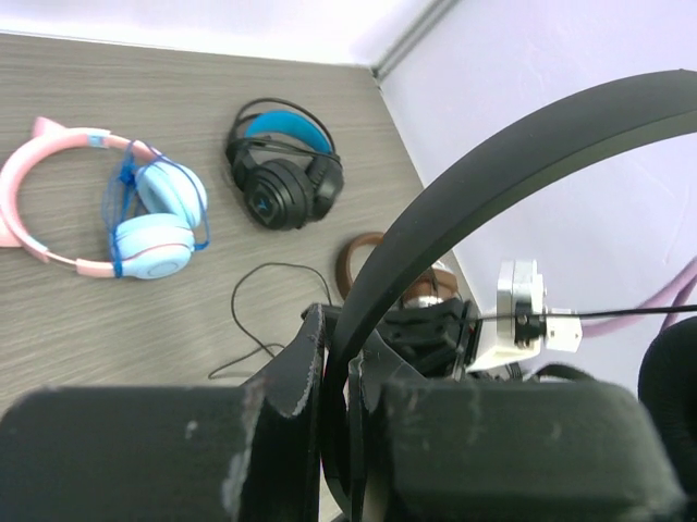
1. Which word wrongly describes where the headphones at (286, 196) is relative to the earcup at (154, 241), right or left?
left
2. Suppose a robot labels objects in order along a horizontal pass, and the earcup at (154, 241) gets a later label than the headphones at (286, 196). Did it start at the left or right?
right
